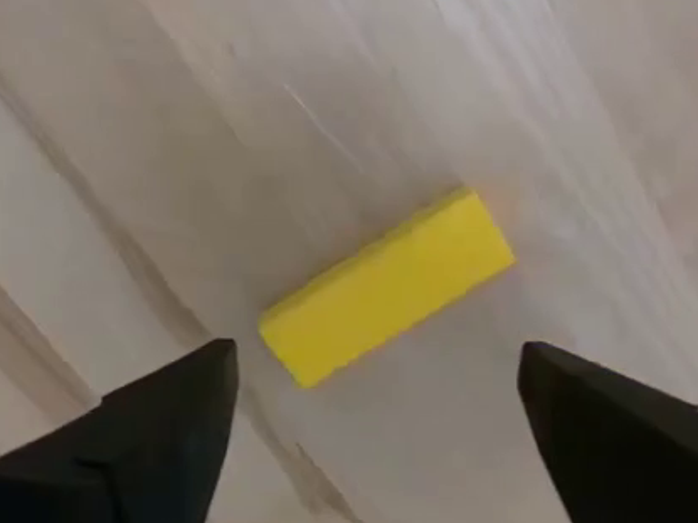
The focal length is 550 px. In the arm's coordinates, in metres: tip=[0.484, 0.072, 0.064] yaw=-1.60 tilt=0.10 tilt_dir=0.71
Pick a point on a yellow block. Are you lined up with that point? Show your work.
Yellow block: pixel (441, 253)
Where the gripper would land: (382, 280)
Gap right in the picture ≈ 0.016 m
Gap up in the picture ≈ 0.008 m
Picture right, in the arm's axes = (cos(yaw), sin(yaw)) = (cos(-1.60), sin(-1.60)) = (-0.029, -1.000)
Picture up, in the arm's axes = (-sin(yaw), cos(yaw)) = (1.000, -0.029)
Move = gap right * picture right + gap up * picture up = 0.016 * (-0.029, -1.000) + 0.008 * (1.000, -0.029) = (0.008, -0.016) m
Target = tip + move = (0.484, 0.072) + (0.008, -0.016) = (0.492, 0.056) m
Length of the move = sqrt(0.008^2 + (-0.016)^2) = 0.018 m
Lined up (within 0.02 m)? 0.018 < 0.02, so yes
